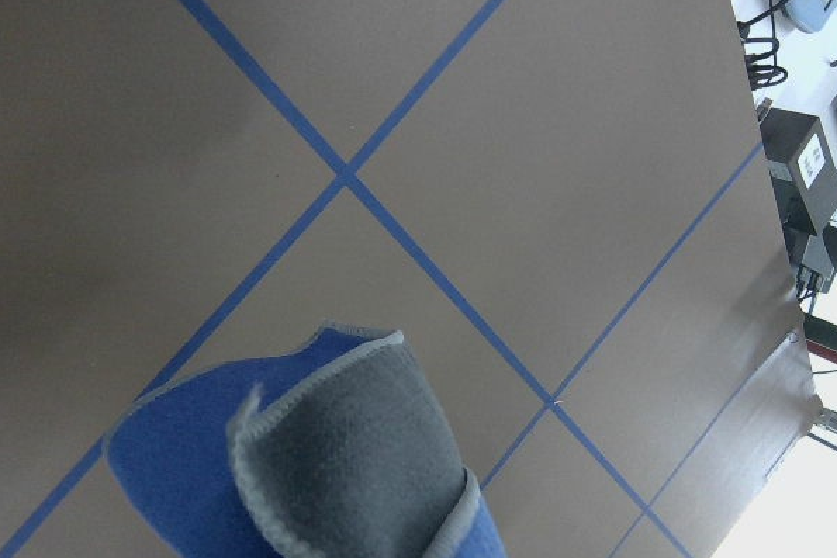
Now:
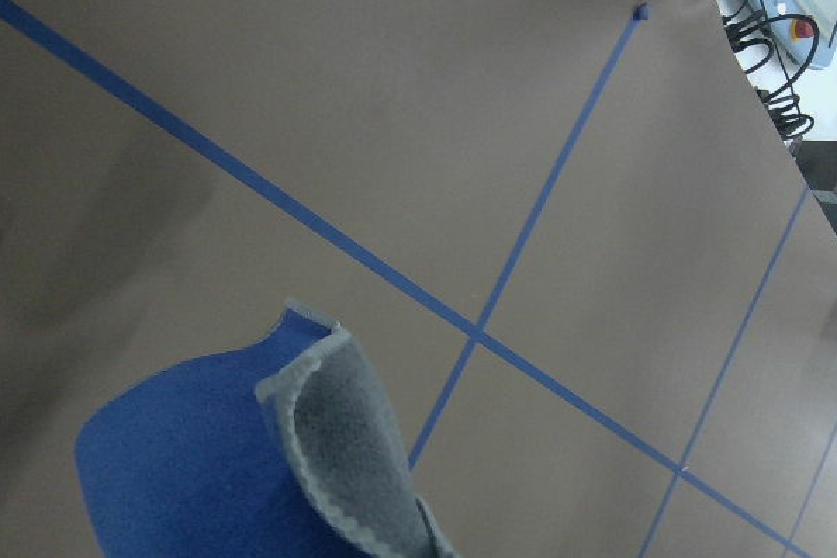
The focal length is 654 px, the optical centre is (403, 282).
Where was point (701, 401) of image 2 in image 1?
[591, 335]
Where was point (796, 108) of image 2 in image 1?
[773, 58]
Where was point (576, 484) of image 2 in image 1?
[432, 382]
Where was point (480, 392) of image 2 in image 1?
[339, 245]
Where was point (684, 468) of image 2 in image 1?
[556, 401]
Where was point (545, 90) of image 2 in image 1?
out of view
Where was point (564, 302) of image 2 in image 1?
[461, 175]
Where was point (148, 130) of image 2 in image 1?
out of view
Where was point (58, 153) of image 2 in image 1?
out of view
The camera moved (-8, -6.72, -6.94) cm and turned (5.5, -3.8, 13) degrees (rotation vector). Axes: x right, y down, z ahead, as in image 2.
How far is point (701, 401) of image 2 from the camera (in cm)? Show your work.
In image 1: (591, 335)
Lens distortion: small
Without the rotation = (591, 335) rotated by (-5.5, 3.8, -13) degrees = (655, 350)
Parallax in y = 350 - 401 = -51 px
Pixels from centre = 350 - 282 = 68 px
Depth = (focal length · move down - pixels from centre · move ahead) / parallax = (654 · (-6.72) - 68 · (-6.94)) / (-51) = (-4394.88 - (-471.92)) / (-51) = -3922.96 / (-51) = 76.9 cm
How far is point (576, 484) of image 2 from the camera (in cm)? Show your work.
In image 1: (432, 382)
Lens distortion: small
Without the rotation = (432, 382) rotated by (-5.5, 3.8, -13) degrees = (506, 433)
Parallax in x = 506 - 576 = -70 px
Pixels from centre = 506 - 403 = 103 px
Depth = (focal length · move right - pixels from centre · move ahead) / parallax = (654 · (-8) - 103 · (-6.94)) / (-70) = (-5232 - (-714.82)) / (-70) = -4517.18 / (-70) = 64.5 cm
